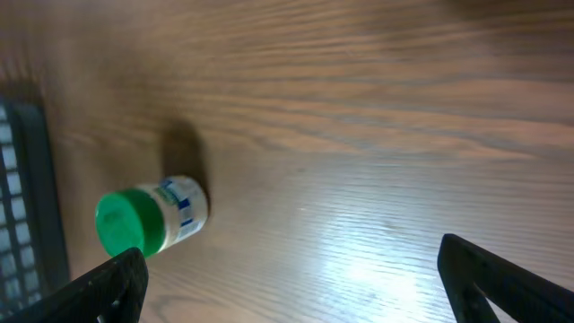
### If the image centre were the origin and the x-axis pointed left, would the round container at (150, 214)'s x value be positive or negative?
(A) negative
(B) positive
B

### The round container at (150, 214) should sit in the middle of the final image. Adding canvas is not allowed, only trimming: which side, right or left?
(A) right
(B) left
A

